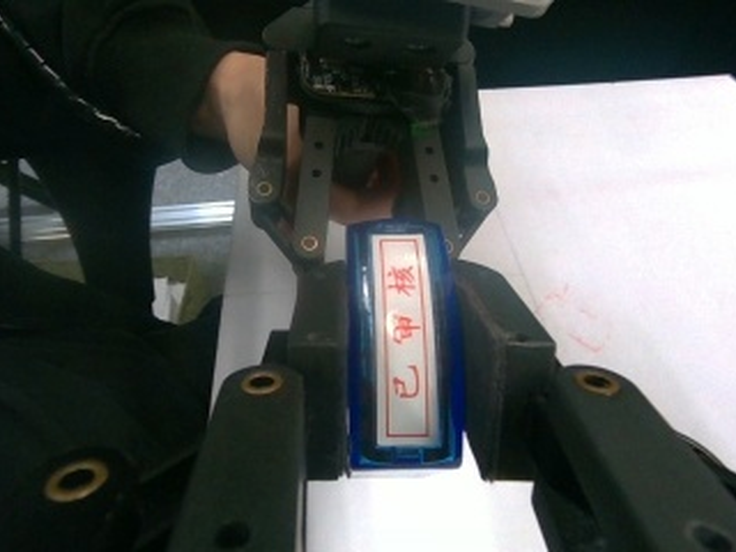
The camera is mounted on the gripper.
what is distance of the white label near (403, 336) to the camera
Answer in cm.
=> 9.1 cm
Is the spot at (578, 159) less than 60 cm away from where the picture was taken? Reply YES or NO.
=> YES
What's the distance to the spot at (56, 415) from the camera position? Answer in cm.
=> 27.1 cm
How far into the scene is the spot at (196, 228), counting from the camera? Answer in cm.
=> 132.4 cm
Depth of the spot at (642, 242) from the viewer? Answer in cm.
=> 36.0 cm
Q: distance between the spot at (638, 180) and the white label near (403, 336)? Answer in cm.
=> 39.0 cm
